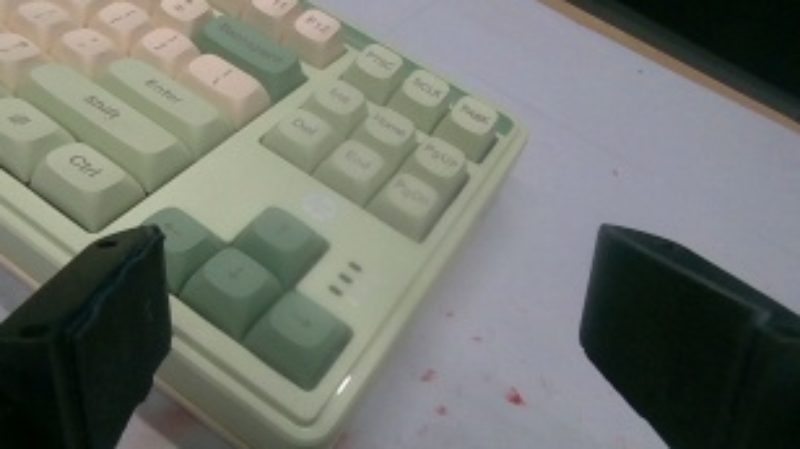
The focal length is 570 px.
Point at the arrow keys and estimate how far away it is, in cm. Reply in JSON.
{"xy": [237, 273], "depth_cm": 13.2}
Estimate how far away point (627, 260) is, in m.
0.086
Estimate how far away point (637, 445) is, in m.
0.170
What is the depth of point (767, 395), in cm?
6.6
